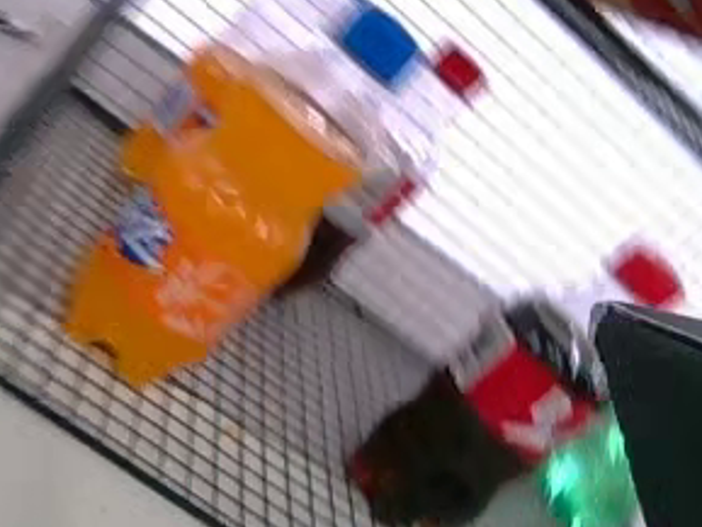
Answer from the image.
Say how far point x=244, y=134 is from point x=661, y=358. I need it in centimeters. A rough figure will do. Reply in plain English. The distance of point x=244, y=134 from point x=661, y=358 is about 25 cm.
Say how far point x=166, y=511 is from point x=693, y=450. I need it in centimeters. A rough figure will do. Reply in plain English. The distance of point x=166, y=511 from point x=693, y=450 is about 26 cm.
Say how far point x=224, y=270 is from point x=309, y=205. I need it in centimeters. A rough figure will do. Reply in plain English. The distance of point x=224, y=270 from point x=309, y=205 is about 4 cm.
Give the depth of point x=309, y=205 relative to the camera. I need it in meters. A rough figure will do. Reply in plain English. The camera sees point x=309, y=205 at a depth of 0.34 m.
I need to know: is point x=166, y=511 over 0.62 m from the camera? no
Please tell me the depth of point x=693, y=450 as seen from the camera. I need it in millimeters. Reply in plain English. The depth of point x=693, y=450 is 92 mm.
